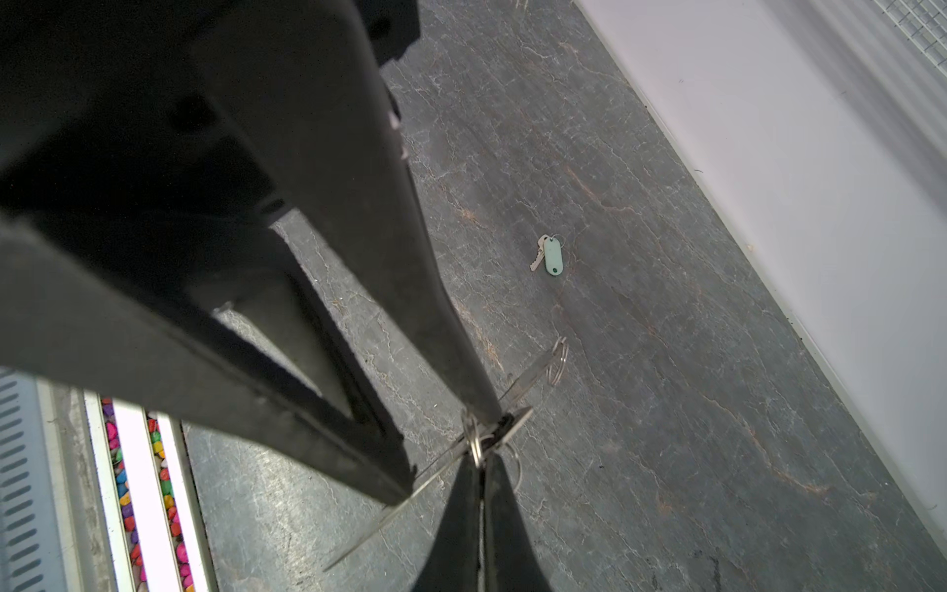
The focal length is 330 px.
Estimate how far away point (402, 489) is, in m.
0.087
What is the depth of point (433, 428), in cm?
34.2
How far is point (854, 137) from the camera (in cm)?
37.5
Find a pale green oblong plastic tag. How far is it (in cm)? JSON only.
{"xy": [554, 249], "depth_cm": 43.0}
